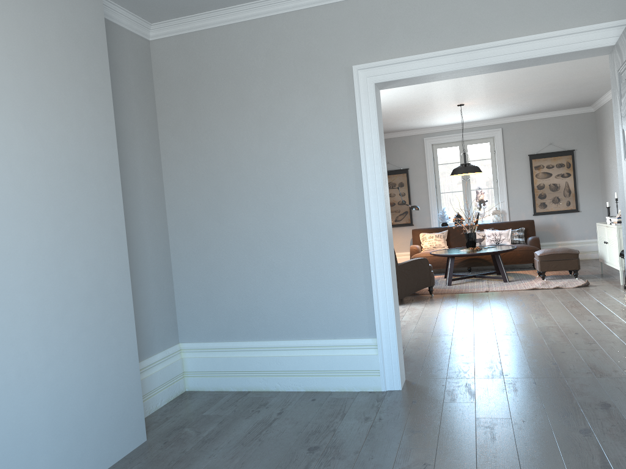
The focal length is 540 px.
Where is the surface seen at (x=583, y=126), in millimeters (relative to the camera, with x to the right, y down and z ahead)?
(4887, -1897, 9794)

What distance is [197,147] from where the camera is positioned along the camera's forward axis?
401 cm

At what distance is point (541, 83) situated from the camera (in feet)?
24.1

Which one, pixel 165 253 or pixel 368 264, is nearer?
pixel 368 264

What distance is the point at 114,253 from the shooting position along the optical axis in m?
3.03

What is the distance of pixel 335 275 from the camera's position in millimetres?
3761

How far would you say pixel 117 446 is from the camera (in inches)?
115

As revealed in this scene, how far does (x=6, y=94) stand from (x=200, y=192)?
172cm

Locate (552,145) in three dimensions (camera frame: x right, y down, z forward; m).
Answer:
(4.40, -1.57, 9.96)

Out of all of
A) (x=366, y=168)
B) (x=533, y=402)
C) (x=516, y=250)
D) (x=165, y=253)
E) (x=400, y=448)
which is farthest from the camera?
(x=516, y=250)

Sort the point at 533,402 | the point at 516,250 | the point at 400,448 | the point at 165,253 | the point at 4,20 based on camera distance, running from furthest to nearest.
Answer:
1. the point at 516,250
2. the point at 165,253
3. the point at 533,402
4. the point at 400,448
5. the point at 4,20

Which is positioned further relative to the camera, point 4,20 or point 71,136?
point 71,136

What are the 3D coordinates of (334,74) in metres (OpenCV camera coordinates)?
(0.14, -1.07, 3.69)

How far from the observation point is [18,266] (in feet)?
7.85

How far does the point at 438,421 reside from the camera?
3.07 metres

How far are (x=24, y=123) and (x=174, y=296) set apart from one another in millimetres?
1925

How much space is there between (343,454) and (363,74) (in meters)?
2.35

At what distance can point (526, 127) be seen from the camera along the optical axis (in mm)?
10066

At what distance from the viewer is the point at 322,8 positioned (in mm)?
3693

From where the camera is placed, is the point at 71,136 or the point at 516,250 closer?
the point at 71,136

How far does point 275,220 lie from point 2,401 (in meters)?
2.06

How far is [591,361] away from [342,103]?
2565 millimetres

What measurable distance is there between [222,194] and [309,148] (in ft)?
2.41
